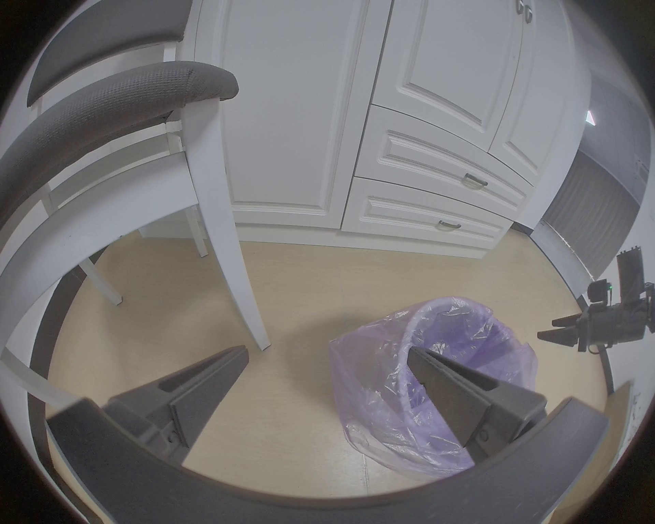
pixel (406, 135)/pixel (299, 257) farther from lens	pixel (299, 257)
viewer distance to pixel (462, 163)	15.6 in
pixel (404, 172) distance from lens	16.8 in
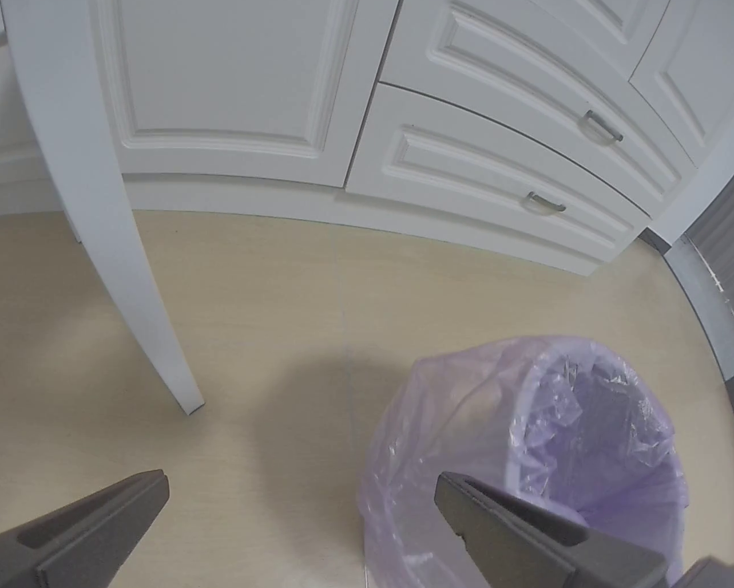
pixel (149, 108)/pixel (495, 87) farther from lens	pixel (495, 87)
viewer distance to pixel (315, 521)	10.1 in
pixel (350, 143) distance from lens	16.9 in
